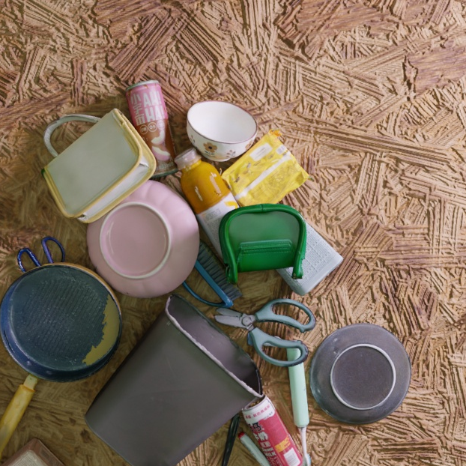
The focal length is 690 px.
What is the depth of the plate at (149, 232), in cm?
109.3
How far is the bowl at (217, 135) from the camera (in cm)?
109.5
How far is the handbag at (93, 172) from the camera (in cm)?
108.0
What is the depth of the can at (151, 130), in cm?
109.9
